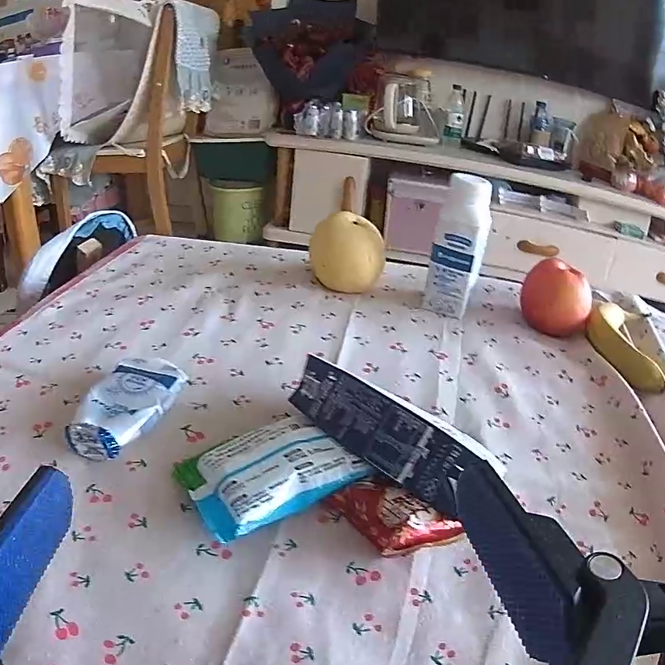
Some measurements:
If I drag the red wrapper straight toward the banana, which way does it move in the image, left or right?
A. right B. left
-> A.
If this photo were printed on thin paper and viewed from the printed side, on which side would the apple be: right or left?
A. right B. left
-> A.
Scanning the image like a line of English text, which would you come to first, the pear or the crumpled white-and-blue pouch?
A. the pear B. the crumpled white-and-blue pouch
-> B.
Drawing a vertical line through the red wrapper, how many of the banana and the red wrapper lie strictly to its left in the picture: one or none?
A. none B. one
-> A.
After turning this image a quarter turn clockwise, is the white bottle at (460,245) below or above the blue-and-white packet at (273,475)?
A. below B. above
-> A.
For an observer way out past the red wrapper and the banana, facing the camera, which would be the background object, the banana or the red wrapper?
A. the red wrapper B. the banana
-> A.
